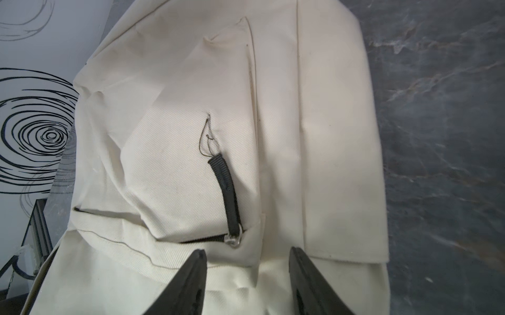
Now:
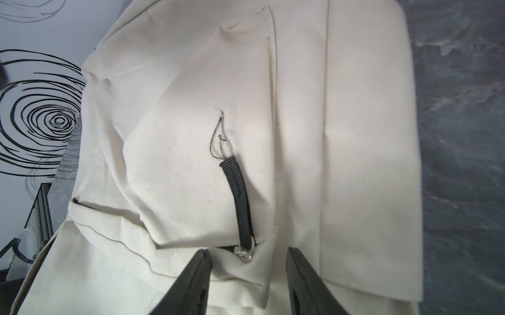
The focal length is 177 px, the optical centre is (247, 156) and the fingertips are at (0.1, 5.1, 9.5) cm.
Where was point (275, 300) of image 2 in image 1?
[264, 278]
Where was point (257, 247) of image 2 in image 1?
[244, 233]
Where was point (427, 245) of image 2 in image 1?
[391, 216]
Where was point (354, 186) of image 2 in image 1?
[328, 171]
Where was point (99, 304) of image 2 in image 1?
[104, 305]
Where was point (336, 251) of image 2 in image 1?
[317, 229]
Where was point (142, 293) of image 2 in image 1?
[146, 287]
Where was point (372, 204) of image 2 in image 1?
[344, 185]
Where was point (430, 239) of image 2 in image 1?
[393, 210]
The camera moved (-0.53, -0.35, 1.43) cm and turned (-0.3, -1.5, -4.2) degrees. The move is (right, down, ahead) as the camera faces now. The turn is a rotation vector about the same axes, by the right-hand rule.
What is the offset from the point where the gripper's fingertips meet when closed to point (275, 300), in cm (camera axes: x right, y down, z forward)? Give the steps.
Match in image 1: (264, 278)
Lens distortion: small
With the camera's turn undone = (264, 278) rotated by (0.3, 1.5, 4.2) degrees = (260, 278)
Parallax in y = 278 − 300 = -22 px
Pixels from centre = 278 − 156 = 122 px
Depth = (focal length × move down − pixels from centre × move ahead) ÷ parallax = (177 × (-0.35) − 122 × 1.43) ÷ (-22) = (-61.95 − 174.46) ÷ (-22) = -236.41 ÷ (-22) = 10.7 cm
Right of the camera ≈ 1.7 cm
Down from the camera ≈ 8.2 cm
From the fingertips = (right, down, depth) − fingertips = (1.7, 8.2, 10.7) − (0.1, 5.1, 9.5) = (1.6, 3.1, 1.2) cm
Would the fingertips close on that exact spot? no
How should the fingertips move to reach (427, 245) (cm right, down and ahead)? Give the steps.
Match in image 1: (391, 216)
Lens distortion: small
With the camera's turn undone = (391, 216) rotated by (0.3, 1.5, 4.2) degrees = (394, 227)
Parallax in x = 394 − 427 = -33 px
Pixels from centre = 394 − 247 = 147 px
Depth = (focal length × move right − pixels from centre × move ahead) ÷ parallax = (177 × (-0.53) − 147 × 1.43) ÷ (-33) = (-93.81 − 210.21) ÷ (-33) = -304.02 ÷ (-33) = 9.2 cm
Right of the camera ≈ 9.4 cm
Down from the camera ≈ 4.3 cm
From the fingertips = (right, down, depth) − fingertips = (9.4, 4.3, 9.2) − (0.1, 5.1, 9.5) = (9.3, -0.8, -0.3) cm
Would the fingertips close on that exact spot? no
